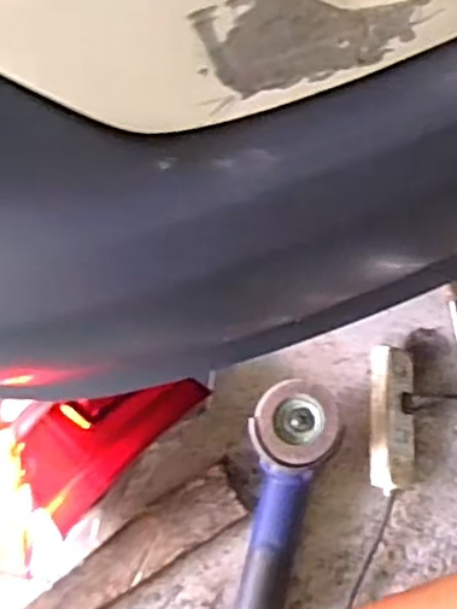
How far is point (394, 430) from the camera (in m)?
0.94
